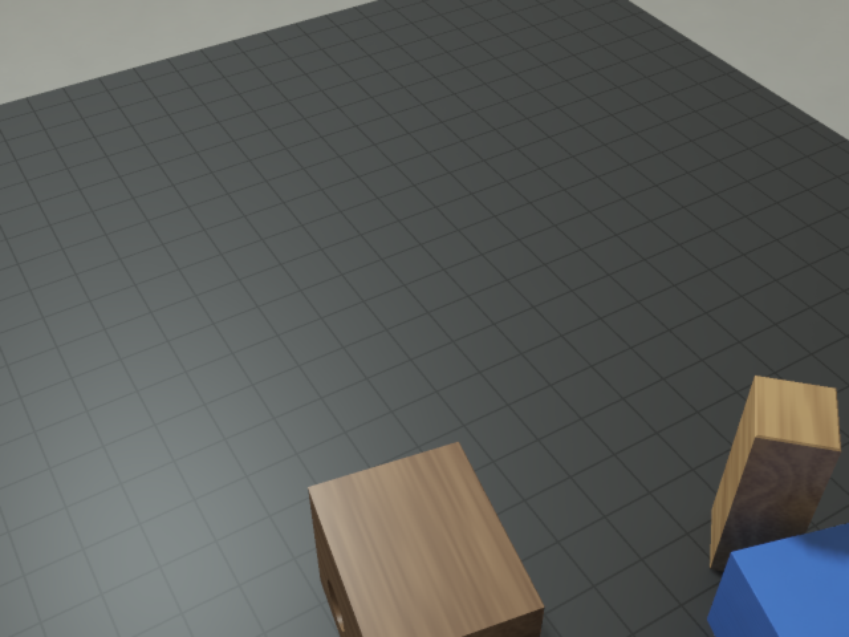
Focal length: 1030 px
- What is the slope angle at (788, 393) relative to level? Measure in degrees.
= 0
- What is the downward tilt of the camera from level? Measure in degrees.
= 44
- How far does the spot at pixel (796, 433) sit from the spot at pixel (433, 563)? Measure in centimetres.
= 16
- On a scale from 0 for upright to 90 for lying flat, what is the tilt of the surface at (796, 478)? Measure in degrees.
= 0
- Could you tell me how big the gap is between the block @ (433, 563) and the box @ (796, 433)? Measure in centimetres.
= 10
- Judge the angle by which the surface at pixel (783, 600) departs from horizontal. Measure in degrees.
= 0
